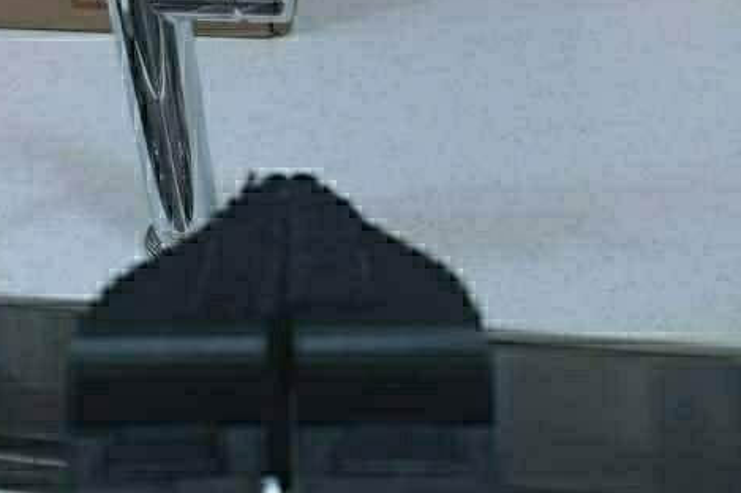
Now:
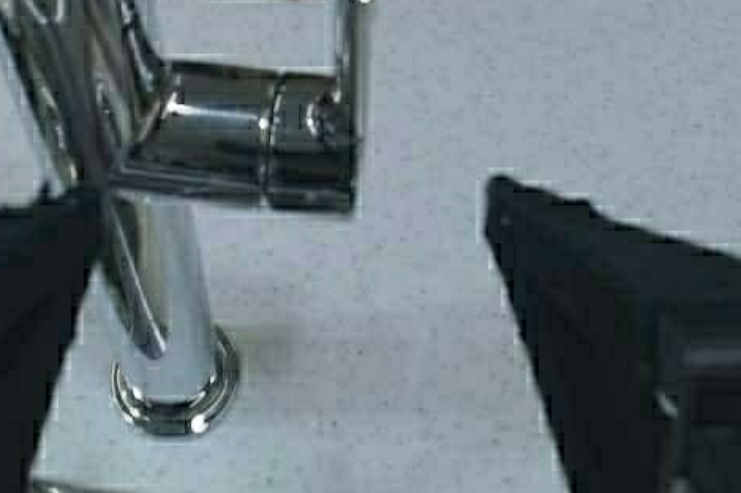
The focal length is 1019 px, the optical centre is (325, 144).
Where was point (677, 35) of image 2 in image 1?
[531, 47]
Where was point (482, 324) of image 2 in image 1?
[393, 205]
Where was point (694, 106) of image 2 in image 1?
[543, 84]
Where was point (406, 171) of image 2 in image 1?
[341, 126]
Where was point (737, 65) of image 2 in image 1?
[573, 61]
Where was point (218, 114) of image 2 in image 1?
out of view
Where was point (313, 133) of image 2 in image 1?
out of view
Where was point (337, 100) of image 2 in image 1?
out of view
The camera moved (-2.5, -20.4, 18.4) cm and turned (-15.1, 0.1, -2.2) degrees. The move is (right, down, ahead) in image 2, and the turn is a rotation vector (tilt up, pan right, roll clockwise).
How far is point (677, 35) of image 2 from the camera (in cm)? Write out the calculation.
Same point in image 1: (531, 47)
Lens distortion: small
With the camera's turn undone = (531, 47) rotated by (15.1, -0.1, 2.2) degrees = (551, -229)
Parallax in y = -229 - 35 = -264 px
Pixels from centre = -229 - 144 = -373 px
Depth = (focal length × move down - pixels from centre × move ahead) / parallax = (1019 × (-20.4) - (-373) × 18.4) / (-264) = (-20787.6 - (-6863.2)) / (-264) = -13924.4 / (-264) = 52.7 cm
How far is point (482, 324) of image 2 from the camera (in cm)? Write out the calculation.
Same point in image 1: (393, 205)
Lens distortion: small
With the camera's turn undone = (393, 205) rotated by (15.1, -0.1, 2.2) degrees = (395, -64)
Parallax in y = -64 - 324 = -388 px
Pixels from centre = -64 - 144 = -208 px
Depth = (focal length × move down - pixels from centre × move ahead) / parallax = (1019 × (-20.4) - (-208) × 18.4) / (-388) = (-20787.6 - (-3827.2)) / (-388) = -16960.4 / (-388) = 43.7 cm
